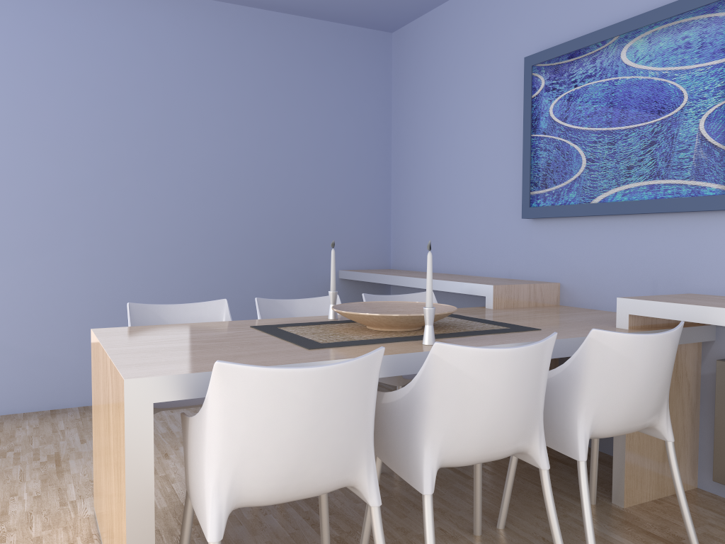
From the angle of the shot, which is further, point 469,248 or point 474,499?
point 469,248

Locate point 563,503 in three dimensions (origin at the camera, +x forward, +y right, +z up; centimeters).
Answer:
(256, 82, -94)

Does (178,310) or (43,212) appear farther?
(43,212)

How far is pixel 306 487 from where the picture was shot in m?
1.54

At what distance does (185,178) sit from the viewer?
4.25m

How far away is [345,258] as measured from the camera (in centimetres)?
483

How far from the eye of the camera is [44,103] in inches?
151

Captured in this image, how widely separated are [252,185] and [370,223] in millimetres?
990

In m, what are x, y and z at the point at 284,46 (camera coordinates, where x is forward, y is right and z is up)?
(4.53, -0.56, 1.63)

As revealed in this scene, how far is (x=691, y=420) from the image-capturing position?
2683mm

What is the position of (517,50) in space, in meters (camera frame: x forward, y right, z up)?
(3.67, 0.91, 1.29)

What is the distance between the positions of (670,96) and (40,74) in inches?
138

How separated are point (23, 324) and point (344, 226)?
2.27 meters

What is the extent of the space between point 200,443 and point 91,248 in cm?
287

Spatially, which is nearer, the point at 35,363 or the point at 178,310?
the point at 178,310

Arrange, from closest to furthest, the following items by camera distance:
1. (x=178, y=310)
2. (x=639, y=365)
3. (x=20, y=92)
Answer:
(x=639, y=365) → (x=178, y=310) → (x=20, y=92)

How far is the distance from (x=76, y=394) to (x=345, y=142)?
257 cm

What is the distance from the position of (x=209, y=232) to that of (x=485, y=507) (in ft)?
8.81

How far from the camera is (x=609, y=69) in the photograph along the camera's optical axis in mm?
3006

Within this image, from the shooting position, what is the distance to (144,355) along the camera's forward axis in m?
1.88

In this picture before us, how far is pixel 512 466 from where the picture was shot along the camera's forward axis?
230 cm

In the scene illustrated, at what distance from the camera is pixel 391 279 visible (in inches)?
161

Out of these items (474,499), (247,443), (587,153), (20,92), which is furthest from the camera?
(20,92)
